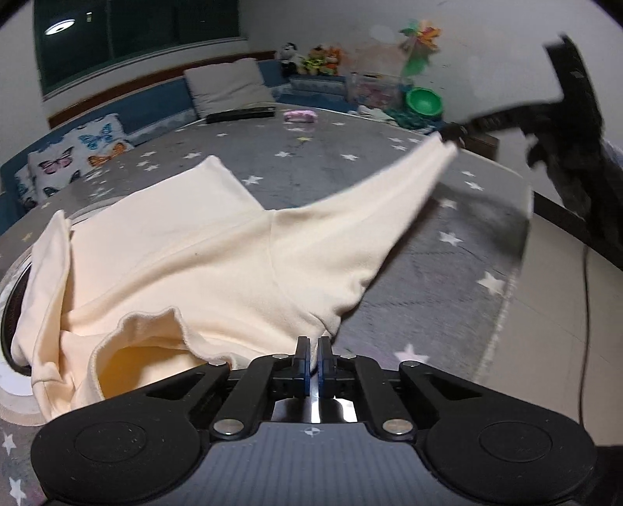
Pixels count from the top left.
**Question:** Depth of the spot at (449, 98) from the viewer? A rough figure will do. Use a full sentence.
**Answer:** The spot at (449, 98) is at a depth of 1.5 m.

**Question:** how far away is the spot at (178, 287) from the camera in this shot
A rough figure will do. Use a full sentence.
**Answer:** Along the camera's viewing axis, the spot at (178, 287) is 0.2 m out.

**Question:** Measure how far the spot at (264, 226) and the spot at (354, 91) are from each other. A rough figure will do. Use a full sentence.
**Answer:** The distance of the spot at (264, 226) from the spot at (354, 91) is about 1.9 m.

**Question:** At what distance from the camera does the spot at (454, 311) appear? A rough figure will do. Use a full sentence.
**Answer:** The estimated depth of the spot at (454, 311) from the camera is 0.2 m.

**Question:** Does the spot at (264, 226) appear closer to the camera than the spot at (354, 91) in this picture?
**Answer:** yes

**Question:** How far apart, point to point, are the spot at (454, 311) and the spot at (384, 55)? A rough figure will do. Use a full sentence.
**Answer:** Measured point to point, the spot at (454, 311) and the spot at (384, 55) are 2.1 m apart.

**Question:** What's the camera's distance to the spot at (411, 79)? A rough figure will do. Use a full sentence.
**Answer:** Along the camera's viewing axis, the spot at (411, 79) is 1.5 m out.

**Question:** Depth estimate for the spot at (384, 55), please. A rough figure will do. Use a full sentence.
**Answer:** In camera coordinates, the spot at (384, 55) has a depth of 1.6 m.

